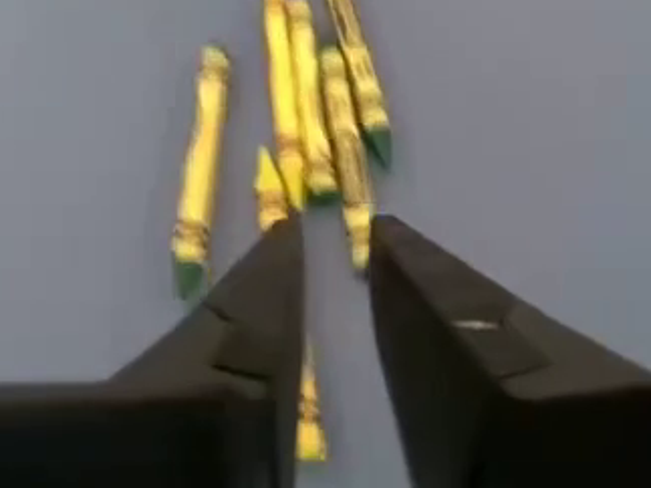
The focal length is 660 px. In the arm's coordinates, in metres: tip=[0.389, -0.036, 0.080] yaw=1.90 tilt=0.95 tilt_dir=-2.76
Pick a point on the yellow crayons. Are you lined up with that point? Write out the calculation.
Yellow crayons: pixel (309, 103)
Where the gripper would land if it went straight down: (333, 386)
Gap right in the image ~ -0.003 m
Gap up in the image ~ 0.087 m
Image right, in the arm's axes = (cos(yaw), sin(yaw)) = (cos(1.90), sin(1.90)) = (-0.323, 0.946)
Image up, in the arm's axes = (-sin(yaw), cos(yaw)) = (-0.946, -0.323)
Move = gap right * image right + gap up * image up = -0.003 * (-0.323, 0.946) + 0.087 * (-0.946, -0.323) = (-0.081, -0.031) m
Goal = tip + move = (0.389, -0.036) + (-0.081, -0.031) = (0.308, -0.067) m
Length of the move = sqrt((-0.081)**2 + (-0.031)**2) = 0.087 m
Lined up (within 0.02 m)? 0.087 >= 0.02, so no
